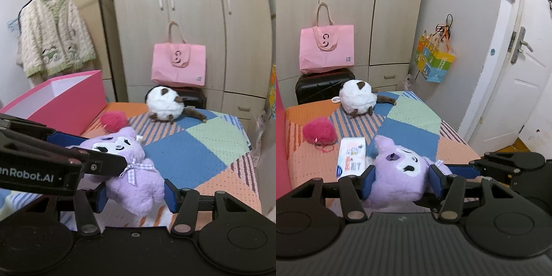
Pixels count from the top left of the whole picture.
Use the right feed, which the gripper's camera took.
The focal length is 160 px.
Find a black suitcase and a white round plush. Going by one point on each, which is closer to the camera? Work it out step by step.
Black suitcase: pixel (323, 85), depth ~ 75.1 cm
White round plush: pixel (358, 98), depth ~ 31.2 cm
Depths: 31.2 < 75.1
Closer to the camera: white round plush
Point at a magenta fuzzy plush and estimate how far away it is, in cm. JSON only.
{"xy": [319, 132], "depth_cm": 24.6}
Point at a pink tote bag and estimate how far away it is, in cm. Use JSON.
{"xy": [327, 49], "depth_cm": 72.0}
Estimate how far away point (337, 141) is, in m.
0.282
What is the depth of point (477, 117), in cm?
86.1
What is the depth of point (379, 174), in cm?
13.8
